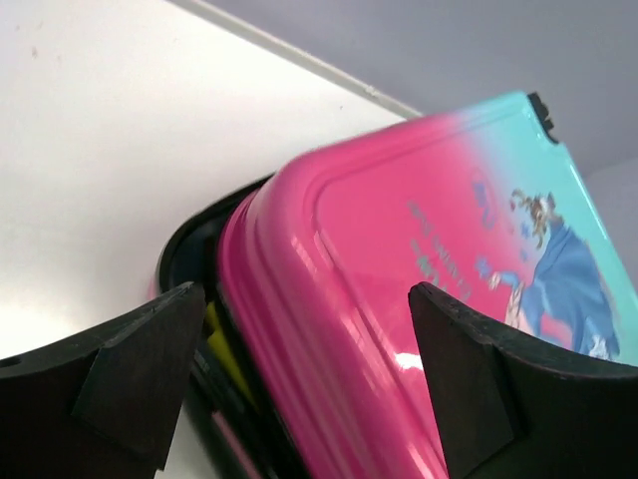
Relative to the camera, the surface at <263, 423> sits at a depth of 29 centimetres.
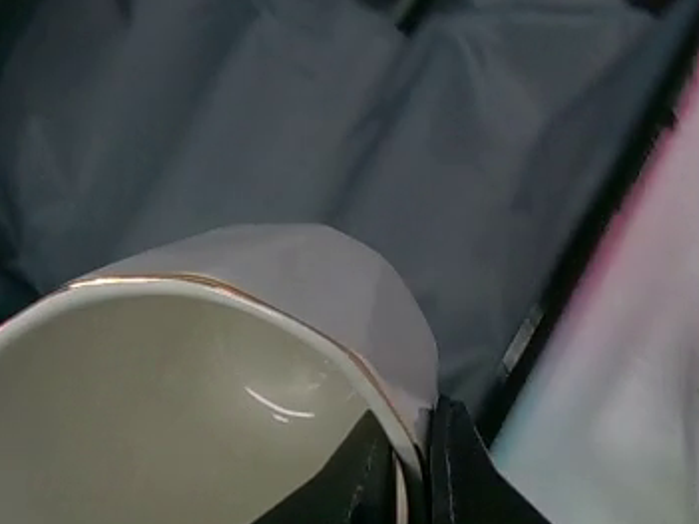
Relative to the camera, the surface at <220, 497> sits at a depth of 18 centimetres.
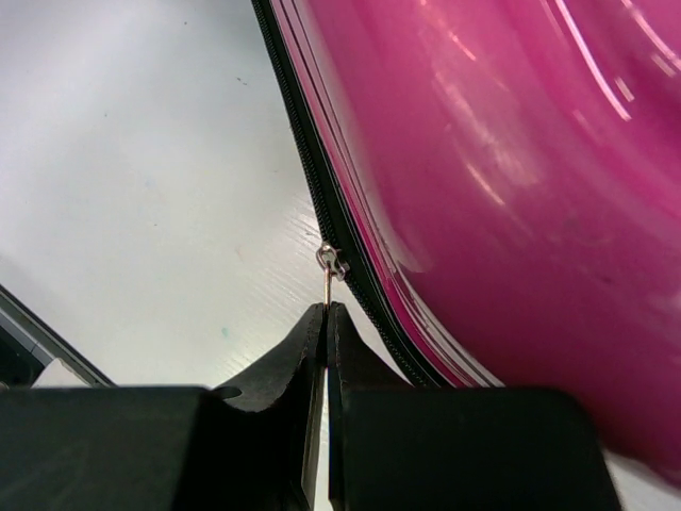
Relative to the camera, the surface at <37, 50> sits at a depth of 39 centimetres.
